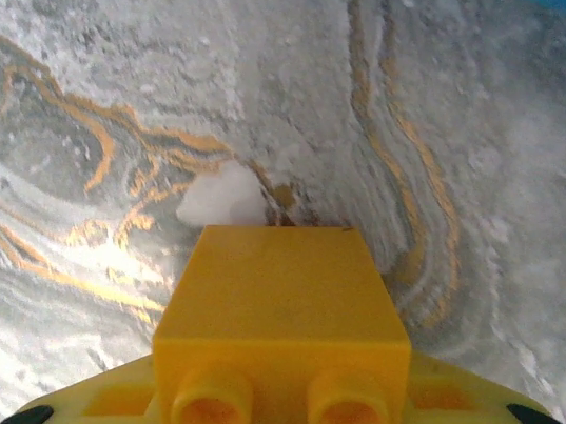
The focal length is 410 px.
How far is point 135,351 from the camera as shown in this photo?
0.103 meters

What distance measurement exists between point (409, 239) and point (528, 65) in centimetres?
4.0

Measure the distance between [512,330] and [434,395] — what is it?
3.7 cm

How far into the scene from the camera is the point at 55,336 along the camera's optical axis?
4.05 inches

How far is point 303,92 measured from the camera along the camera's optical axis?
0.082 meters

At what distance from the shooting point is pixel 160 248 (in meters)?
0.094

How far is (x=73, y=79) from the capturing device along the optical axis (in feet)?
0.276

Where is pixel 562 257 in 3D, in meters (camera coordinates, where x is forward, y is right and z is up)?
(0.088, 0.059, -0.010)

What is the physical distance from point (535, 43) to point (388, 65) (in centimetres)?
2.7

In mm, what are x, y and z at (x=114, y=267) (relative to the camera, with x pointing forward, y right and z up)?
(96, -40, -13)

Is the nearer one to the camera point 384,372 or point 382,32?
point 384,372

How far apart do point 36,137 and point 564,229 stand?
115 millimetres

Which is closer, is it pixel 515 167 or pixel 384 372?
pixel 384 372

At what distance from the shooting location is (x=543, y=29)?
7.6 cm

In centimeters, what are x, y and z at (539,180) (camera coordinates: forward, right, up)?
(8.4, 5.2, 0.6)

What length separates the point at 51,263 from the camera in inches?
3.82

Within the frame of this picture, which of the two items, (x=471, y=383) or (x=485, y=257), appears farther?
(x=485, y=257)

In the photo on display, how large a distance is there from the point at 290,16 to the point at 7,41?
59mm

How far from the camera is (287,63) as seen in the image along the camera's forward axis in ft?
0.264

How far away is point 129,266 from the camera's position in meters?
0.096

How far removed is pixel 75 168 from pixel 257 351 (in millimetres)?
62
